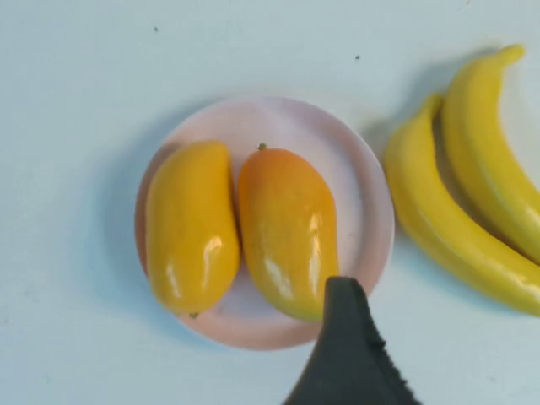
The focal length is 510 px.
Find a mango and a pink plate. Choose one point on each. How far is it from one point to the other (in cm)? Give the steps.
Mango: at (285, 200), depth ≈ 32.1 cm
Pink plate: at (242, 321), depth ≈ 37.4 cm
Offset across the image ≈ 9.2 cm
Depth offset = 37.4 - 32.1 = 5.3 cm
Distance = sqrt(offset across the image^2 + depth offset^2) = sqrt(9.2^2 + 5.3^2) = 10.6 cm
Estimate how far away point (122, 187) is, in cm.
38.8
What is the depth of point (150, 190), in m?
0.343
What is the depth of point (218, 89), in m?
0.395
